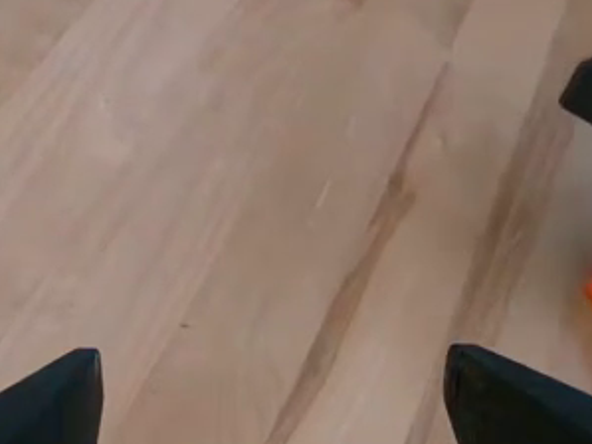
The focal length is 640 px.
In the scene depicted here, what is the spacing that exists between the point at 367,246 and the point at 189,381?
9.1 cm

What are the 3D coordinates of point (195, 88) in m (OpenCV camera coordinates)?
(-0.040, -0.052, 0.252)

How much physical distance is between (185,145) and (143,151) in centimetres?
1.7

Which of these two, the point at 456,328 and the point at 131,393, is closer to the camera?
the point at 131,393

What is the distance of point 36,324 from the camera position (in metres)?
0.196

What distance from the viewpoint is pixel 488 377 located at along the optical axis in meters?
0.093

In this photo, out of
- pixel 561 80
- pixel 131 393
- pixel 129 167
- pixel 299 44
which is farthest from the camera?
pixel 561 80

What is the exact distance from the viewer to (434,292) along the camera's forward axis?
26.5 cm

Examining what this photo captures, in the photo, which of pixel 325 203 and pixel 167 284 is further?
pixel 325 203

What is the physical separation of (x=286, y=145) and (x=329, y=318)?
0.232 feet

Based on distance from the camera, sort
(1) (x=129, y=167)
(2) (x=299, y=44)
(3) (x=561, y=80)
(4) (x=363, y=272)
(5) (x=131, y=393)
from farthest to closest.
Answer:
(3) (x=561, y=80), (2) (x=299, y=44), (4) (x=363, y=272), (1) (x=129, y=167), (5) (x=131, y=393)

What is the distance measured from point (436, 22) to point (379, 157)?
8.5 cm

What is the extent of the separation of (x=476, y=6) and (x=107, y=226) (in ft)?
0.723

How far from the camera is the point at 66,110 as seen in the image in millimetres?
226

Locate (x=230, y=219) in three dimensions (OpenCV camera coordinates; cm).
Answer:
(-2.5, -0.1, 23.8)

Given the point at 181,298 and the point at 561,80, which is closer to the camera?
the point at 181,298

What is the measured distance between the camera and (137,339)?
0.208m

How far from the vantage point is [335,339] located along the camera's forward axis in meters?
0.239

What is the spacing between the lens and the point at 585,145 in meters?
0.332

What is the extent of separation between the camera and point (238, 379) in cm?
21.8

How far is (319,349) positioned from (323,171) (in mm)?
73

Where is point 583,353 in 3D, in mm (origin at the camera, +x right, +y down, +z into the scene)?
(121, 57, 286)

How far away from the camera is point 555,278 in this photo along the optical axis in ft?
0.964
